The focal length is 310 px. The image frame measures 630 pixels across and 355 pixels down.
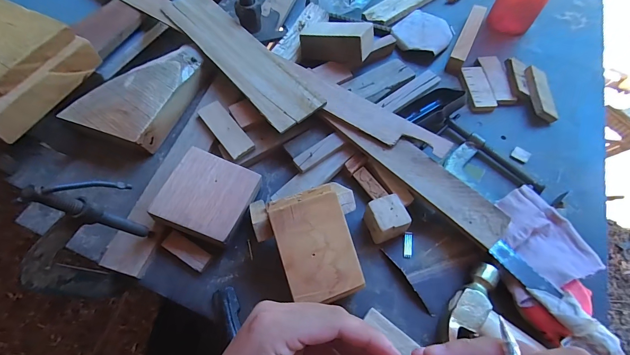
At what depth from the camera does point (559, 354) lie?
160 millimetres

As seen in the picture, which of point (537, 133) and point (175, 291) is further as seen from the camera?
point (537, 133)

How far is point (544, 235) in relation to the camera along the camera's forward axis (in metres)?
0.351

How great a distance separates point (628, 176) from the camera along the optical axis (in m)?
1.275

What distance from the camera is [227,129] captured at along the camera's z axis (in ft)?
1.336

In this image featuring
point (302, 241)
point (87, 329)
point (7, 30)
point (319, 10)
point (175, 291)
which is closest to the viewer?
point (302, 241)

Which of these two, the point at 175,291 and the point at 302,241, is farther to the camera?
the point at 175,291

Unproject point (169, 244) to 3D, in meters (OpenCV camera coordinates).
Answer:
(-0.160, 0.073, 0.344)

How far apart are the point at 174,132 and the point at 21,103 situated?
165 millimetres

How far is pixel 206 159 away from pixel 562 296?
38.9cm

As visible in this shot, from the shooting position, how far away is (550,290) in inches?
11.93

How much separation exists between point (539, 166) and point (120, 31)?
2.088 feet

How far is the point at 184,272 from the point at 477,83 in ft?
1.546

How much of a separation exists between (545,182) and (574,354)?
307 mm

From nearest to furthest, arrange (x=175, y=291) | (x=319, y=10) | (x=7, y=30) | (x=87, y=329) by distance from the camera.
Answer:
1. (x=175, y=291)
2. (x=7, y=30)
3. (x=319, y=10)
4. (x=87, y=329)

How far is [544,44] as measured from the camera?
53.0 centimetres

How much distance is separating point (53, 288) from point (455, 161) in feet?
1.464

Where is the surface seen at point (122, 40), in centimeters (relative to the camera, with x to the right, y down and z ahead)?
(-29.8, -21.1, 48.4)

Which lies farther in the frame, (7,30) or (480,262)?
(7,30)

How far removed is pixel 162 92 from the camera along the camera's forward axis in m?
0.405

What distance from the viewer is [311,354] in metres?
0.235

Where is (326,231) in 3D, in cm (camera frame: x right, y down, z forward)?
(1.2, 5.3, 30.6)

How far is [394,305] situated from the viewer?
0.327 meters
